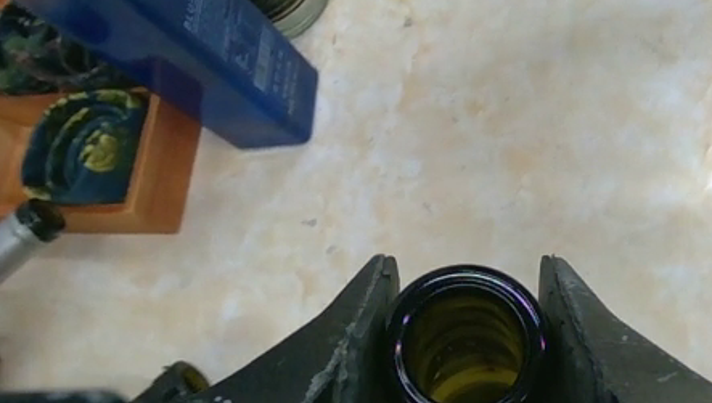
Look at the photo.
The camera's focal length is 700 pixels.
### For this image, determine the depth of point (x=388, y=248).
About 43.7 centimetres.

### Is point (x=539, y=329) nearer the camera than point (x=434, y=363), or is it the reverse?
Point (x=539, y=329).

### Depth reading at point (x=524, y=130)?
About 42.3 centimetres.

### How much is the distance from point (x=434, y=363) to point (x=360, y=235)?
About 31.8 centimetres.

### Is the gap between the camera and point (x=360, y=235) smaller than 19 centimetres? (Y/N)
N.

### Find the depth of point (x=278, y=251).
About 47.1 centimetres.

